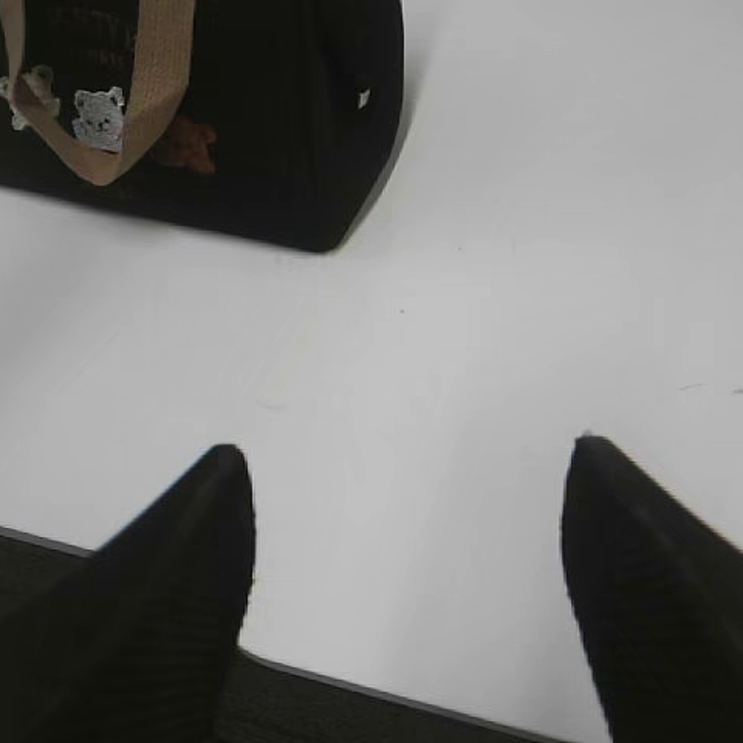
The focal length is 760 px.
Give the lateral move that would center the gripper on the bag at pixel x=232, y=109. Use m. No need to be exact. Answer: left 0.09
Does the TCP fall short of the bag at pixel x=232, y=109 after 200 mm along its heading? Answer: yep
